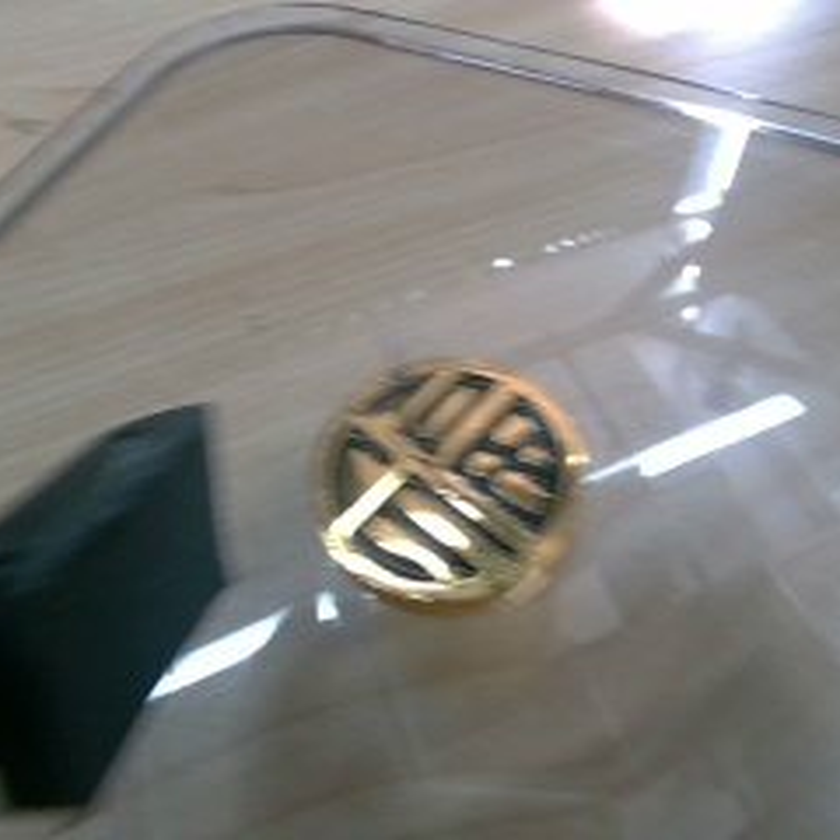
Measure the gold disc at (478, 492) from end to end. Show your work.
Physical size ~ 3.1 cm
Endpoints: (321, 459), (571, 512)
Size in the image = sqrt((571 - 321)**2 + (512 - 459)**2) = 256 px
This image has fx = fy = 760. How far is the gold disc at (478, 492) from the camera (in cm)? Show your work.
Distance from the camera = focal length * physical size / size in the image = 760 * 3.1 / 256 = 9.2 cm
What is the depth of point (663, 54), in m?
0.190
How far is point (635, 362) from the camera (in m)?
0.140
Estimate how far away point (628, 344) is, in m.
0.142
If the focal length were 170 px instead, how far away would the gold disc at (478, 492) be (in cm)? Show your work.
Distance from the camera = focal length * physical size / size in the image = 170 * 3.1 / 256 = 2.1 cm
